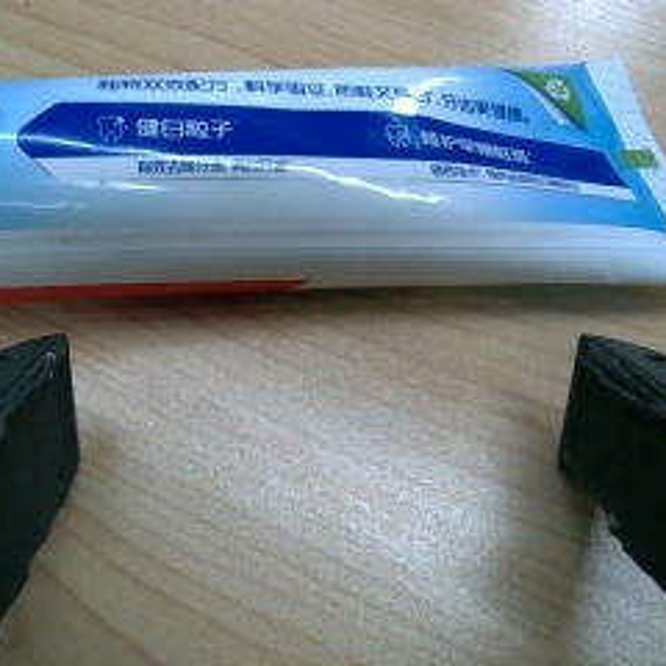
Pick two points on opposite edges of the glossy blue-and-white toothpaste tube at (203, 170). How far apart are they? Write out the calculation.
True size ≈ 3.6 cm
Endpoints: (201, 75), (206, 280)
Size in pixels = √((206 - 201)² + (280 - 75)²) = 205 px
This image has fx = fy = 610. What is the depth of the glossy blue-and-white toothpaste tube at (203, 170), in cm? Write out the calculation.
Depth = focal length · true size / size in pixels = 610 · 3.6 / 205 = 10.7 cm
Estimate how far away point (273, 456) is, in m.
0.10
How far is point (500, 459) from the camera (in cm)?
10.4
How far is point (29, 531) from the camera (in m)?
0.07
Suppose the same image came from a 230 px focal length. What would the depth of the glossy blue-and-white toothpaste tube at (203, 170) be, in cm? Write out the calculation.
Depth = focal length · true size / size in pixels = 230 · 3.6 / 205 = 4.0 cm
